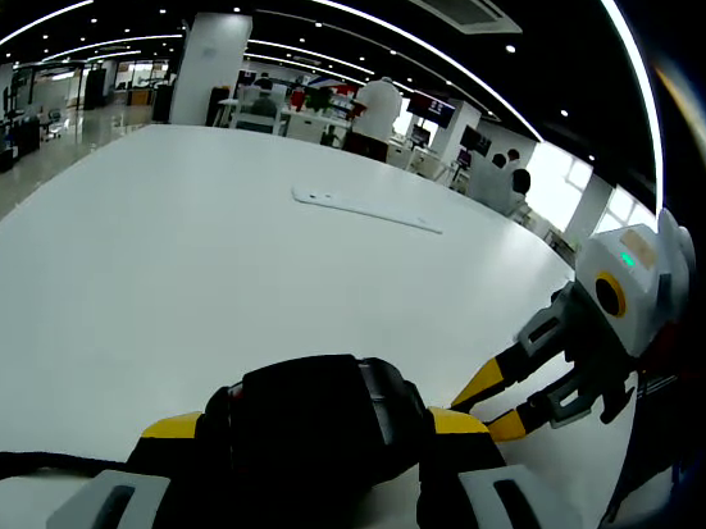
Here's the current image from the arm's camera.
What's the range from the camera to the surface at [121, 228]? I need it in mm. Format: JSON
Answer:
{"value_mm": 201}
Does the surface at [287, 242] lie farther from the camera than the surface at [365, 185]? Format: JSON
Answer:
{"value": false}
For this image, is the camera closer to the surface at [295, 130] or not, when compared with the surface at [525, 305]? Format: JSON
Answer:
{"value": false}
Along the viewing direction, how far away is the surface at [377, 104]? I need it in mm. Format: JSON
Answer:
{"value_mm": 2271}
How far is the surface at [525, 305] located from the surface at [121, 228]? I need it in mm. Format: JSON
Answer:
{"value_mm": 540}
